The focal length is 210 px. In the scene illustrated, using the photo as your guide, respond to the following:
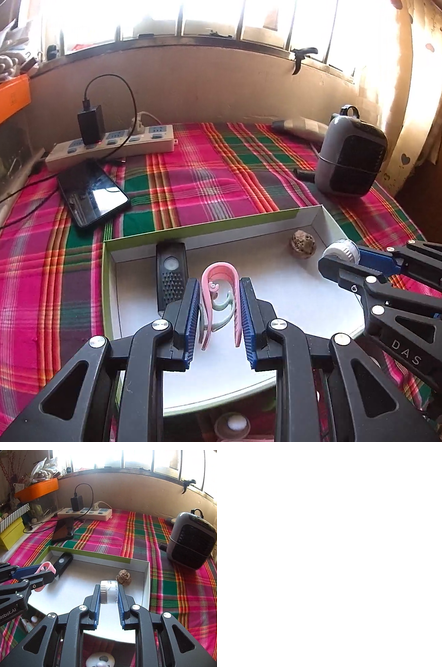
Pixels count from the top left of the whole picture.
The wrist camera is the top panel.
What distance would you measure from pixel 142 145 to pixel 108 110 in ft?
0.643

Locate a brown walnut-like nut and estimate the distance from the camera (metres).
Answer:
(301,243), 0.199 metres

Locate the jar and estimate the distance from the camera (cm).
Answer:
[343, 250], 13.4 cm

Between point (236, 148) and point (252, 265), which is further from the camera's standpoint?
point (236, 148)

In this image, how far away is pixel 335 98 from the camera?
51.3 centimetres

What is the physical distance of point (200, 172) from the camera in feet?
1.009

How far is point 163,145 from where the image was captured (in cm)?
33.4

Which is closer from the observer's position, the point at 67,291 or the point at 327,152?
the point at 67,291

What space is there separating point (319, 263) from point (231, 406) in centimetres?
13.1

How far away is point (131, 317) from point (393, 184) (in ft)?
3.422

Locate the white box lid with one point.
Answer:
(286, 299)

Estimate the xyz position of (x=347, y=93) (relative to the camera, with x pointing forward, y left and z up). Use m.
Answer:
(0.504, -0.416, 0.424)

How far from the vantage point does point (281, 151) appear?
0.401m

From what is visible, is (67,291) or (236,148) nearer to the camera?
(67,291)

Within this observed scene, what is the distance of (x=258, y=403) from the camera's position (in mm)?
114

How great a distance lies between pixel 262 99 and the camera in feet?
1.594

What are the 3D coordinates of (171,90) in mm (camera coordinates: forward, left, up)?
(412, 113, 307)

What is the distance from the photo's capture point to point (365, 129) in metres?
0.226

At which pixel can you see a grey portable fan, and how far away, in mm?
[349, 157], 253 mm

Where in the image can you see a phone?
(92, 193)

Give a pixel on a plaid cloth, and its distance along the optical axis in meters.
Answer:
(201,177), 0.296 meters

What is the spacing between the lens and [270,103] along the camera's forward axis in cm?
49.6

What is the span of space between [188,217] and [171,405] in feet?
0.633
